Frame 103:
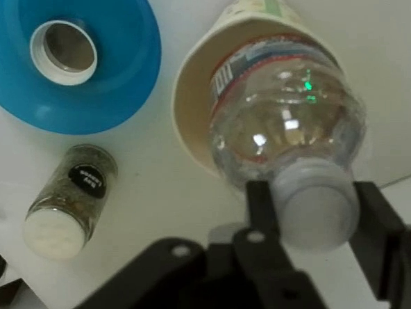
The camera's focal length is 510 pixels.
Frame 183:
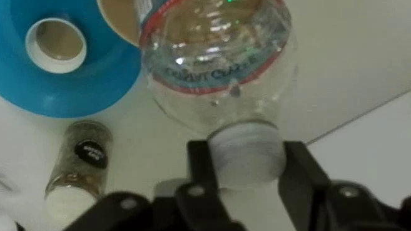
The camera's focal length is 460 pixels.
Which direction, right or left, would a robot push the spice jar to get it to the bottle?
Right.

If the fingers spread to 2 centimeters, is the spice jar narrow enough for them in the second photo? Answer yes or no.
No.

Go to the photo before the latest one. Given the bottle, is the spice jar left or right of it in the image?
Left.

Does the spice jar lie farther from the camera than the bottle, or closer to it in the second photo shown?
Farther.

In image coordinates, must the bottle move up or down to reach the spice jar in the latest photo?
Down.

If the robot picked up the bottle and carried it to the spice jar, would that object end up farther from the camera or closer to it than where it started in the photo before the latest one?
Farther.

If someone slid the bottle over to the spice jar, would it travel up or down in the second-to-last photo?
Down.

